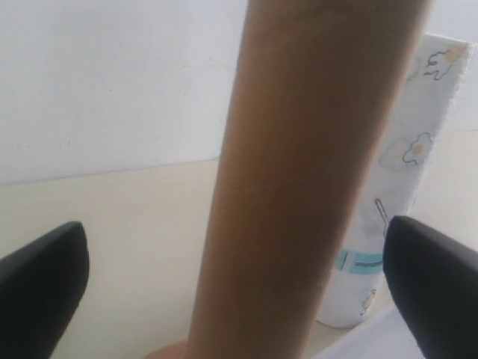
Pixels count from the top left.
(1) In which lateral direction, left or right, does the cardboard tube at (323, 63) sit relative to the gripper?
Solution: Right.
